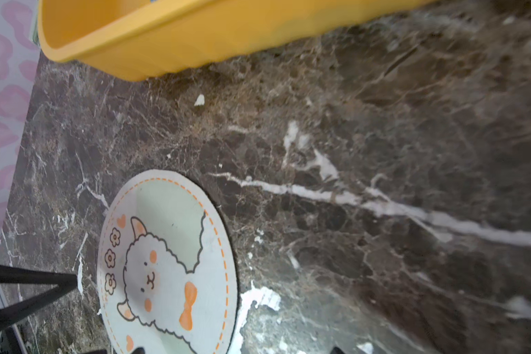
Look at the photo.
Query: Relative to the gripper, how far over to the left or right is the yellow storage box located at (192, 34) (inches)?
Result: left 0.9 in
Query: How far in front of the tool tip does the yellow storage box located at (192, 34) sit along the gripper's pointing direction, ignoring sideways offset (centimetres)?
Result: 8.9 cm
